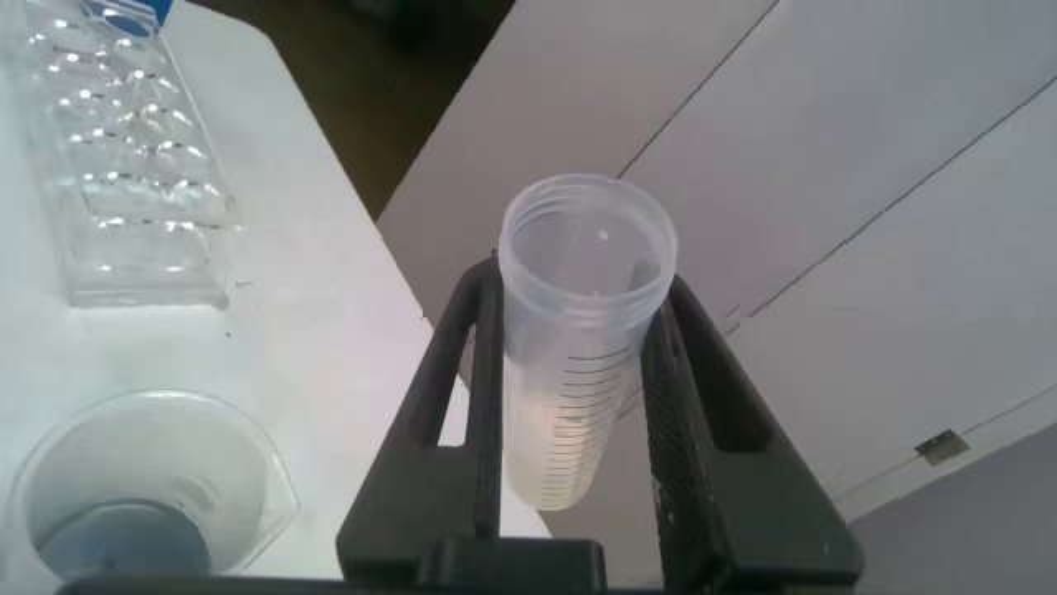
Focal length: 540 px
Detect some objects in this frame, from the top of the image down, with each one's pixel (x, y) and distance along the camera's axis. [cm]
- clear plastic tray: [142, 207], 29.5 cm
- clear glass beaker: [151, 481], 23.3 cm

